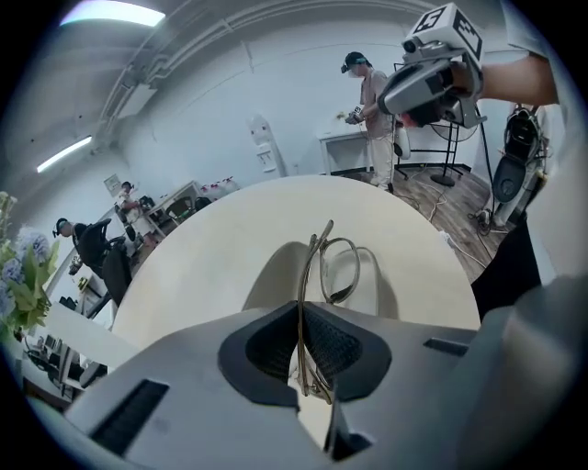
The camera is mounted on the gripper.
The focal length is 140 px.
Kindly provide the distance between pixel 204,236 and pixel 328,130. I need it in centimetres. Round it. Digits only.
229
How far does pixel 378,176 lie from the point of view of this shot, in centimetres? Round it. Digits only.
148
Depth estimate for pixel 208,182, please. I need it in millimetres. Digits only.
2478
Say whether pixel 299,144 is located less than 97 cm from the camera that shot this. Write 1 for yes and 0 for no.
0
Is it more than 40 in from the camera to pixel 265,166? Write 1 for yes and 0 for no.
1
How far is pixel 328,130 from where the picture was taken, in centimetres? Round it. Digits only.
181
